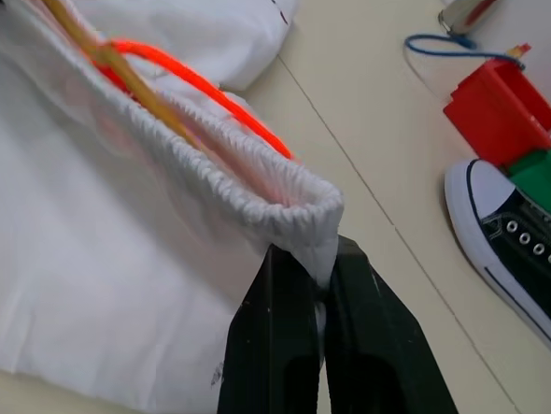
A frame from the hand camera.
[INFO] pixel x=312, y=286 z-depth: 6.7cm
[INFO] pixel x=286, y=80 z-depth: 33.9cm
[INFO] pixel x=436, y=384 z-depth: 5.7cm
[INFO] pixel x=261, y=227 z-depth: 7.0cm
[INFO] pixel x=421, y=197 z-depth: 37.2cm
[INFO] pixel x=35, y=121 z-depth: 21.2cm
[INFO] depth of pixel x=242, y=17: 28.5cm
